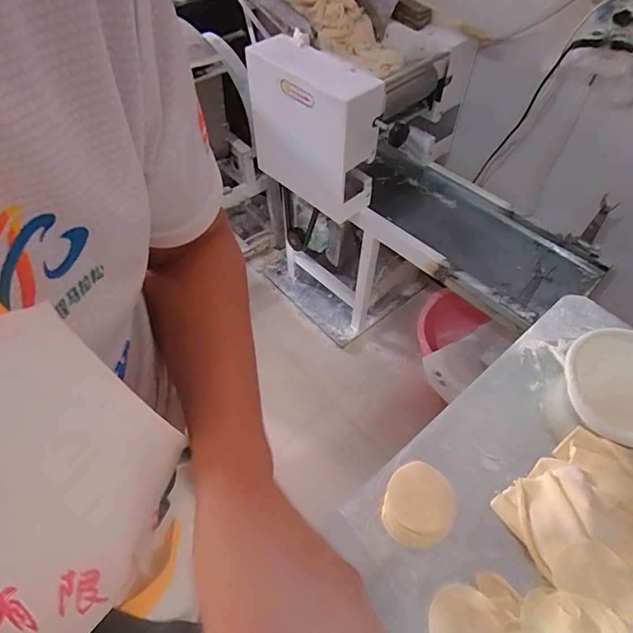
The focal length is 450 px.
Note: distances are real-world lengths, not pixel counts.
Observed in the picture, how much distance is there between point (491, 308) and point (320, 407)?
2.204 ft

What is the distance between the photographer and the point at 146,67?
0.211 meters

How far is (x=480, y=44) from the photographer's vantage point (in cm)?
110.0

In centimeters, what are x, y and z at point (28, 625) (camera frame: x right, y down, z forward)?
(-16.7, 17.9, 26.0)

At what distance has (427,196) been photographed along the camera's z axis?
4.928ft

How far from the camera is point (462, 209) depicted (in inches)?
57.46

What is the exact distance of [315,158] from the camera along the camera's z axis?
115.7cm

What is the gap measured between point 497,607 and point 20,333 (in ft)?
1.967

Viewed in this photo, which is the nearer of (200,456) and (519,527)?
(200,456)

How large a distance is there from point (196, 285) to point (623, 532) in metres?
0.593

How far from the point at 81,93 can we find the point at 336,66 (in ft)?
3.286

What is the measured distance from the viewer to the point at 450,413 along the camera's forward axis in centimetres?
69.4

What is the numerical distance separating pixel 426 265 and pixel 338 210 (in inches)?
11.25

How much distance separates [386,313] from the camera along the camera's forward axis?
1820 mm

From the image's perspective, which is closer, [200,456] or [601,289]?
[200,456]

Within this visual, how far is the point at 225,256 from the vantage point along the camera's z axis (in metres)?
0.385

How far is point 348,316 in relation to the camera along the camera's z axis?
1787 millimetres

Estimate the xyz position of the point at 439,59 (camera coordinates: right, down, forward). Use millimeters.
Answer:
(311, -653, 1137)

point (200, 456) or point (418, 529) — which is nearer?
point (200, 456)

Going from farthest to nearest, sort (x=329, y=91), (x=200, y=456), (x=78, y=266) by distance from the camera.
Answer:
1. (x=329, y=91)
2. (x=200, y=456)
3. (x=78, y=266)

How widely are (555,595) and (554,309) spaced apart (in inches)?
18.92

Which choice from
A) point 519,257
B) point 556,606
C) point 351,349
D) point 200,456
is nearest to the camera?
point 200,456

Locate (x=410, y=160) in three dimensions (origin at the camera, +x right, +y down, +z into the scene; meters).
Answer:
(0.304, -0.506, 1.453)
